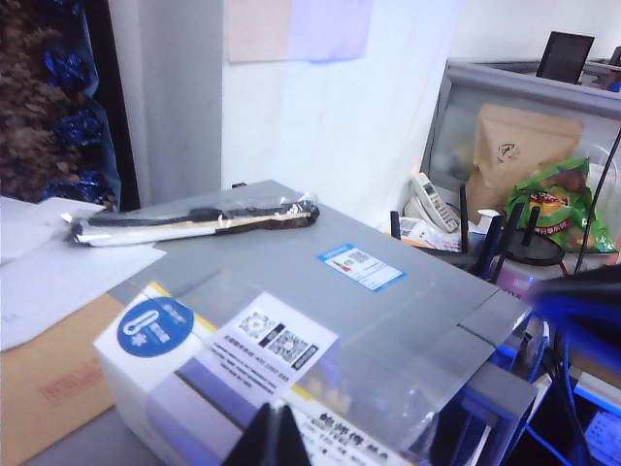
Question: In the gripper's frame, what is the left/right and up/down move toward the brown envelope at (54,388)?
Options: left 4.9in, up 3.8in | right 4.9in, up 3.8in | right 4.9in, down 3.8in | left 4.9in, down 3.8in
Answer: left 4.9in, down 3.8in

